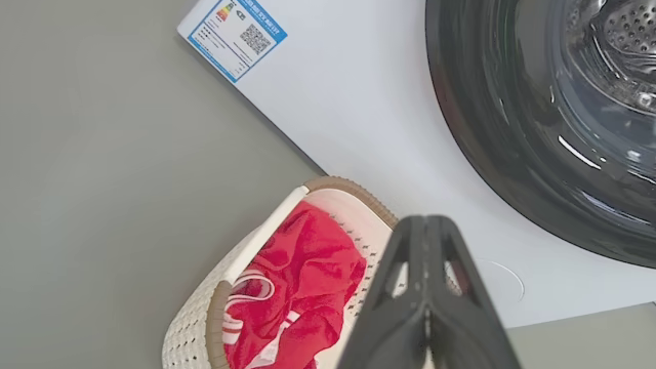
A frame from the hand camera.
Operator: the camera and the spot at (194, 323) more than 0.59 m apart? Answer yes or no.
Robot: no
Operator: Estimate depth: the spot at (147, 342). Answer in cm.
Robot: Estimated at 46.7 cm.
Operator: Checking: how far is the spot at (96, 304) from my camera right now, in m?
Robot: It's 0.455 m away.
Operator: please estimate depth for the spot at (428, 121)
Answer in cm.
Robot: Looks like 50.2 cm.
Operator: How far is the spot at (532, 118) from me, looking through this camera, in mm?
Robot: Roughly 433 mm from the viewpoint.
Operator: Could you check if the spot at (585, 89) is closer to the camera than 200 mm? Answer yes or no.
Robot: no
